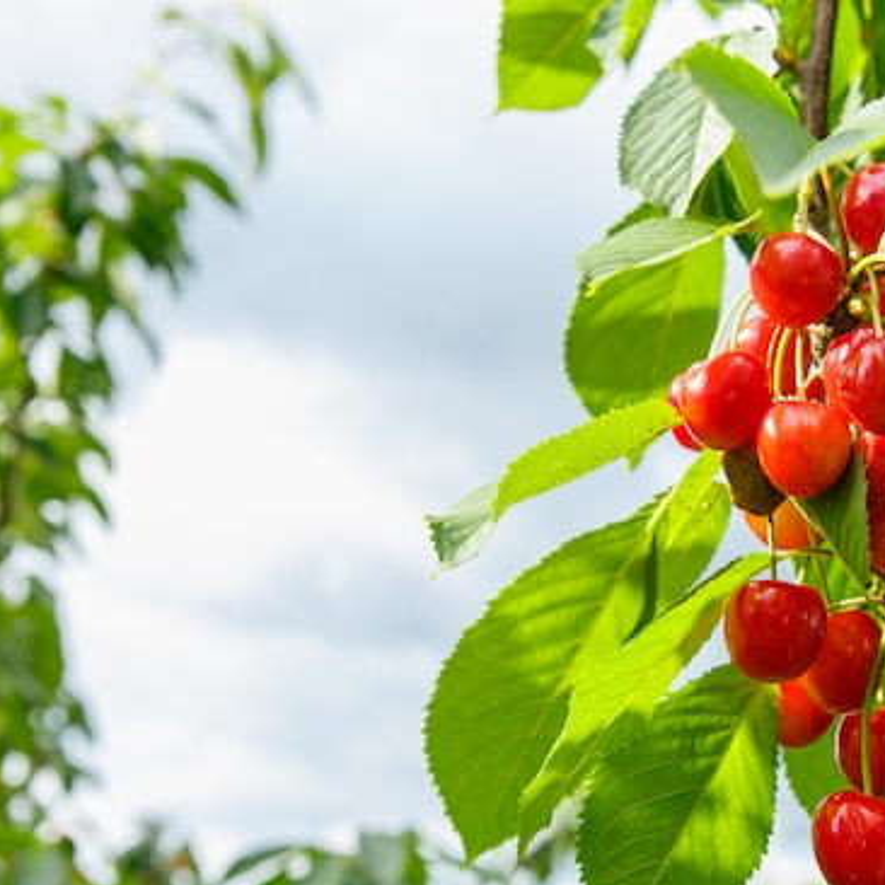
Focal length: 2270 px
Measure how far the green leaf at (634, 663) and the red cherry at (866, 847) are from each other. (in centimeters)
6.0 cm.

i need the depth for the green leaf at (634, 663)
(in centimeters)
46.7 cm.

